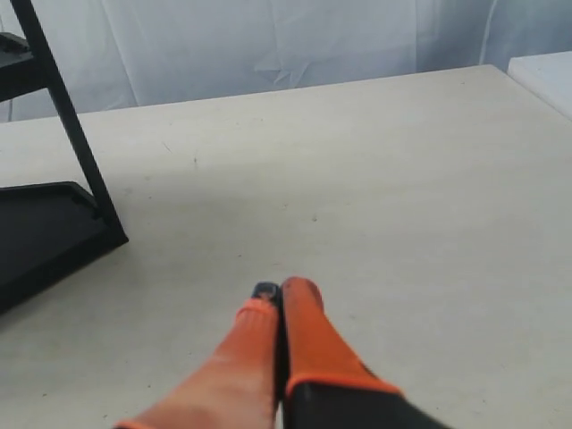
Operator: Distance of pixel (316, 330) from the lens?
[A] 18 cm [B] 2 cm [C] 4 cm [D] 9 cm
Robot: D
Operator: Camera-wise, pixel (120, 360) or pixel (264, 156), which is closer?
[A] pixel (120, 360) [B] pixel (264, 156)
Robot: A
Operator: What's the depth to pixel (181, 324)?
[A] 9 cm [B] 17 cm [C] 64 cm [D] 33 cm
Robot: D
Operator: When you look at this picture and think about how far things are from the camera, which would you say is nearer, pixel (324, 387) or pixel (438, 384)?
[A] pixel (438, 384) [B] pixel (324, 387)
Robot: B
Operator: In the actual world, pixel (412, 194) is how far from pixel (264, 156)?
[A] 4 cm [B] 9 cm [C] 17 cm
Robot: C
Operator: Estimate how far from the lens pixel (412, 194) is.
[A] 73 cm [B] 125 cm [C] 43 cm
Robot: C
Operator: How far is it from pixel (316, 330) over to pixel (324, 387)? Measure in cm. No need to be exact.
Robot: 2 cm
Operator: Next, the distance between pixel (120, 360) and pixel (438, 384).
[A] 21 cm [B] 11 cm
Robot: A
